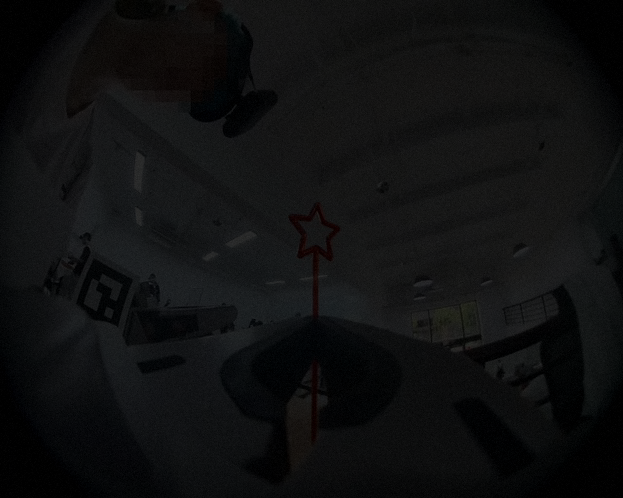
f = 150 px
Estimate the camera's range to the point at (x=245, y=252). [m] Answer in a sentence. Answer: It's about 6.18 m away.
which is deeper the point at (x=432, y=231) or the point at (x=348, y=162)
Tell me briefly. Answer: Probably the point at (x=432, y=231).
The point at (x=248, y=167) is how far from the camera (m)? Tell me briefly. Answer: Looks like 1.43 m.
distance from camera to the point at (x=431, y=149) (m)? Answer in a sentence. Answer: The camera is 1.96 m from the point at (x=431, y=149).
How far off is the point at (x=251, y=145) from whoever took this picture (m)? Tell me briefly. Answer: Close to 1.51 m.
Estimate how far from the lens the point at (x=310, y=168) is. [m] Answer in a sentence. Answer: I'd estimate 2.63 m.
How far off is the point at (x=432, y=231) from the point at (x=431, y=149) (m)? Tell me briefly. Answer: Approximately 2.72 m.
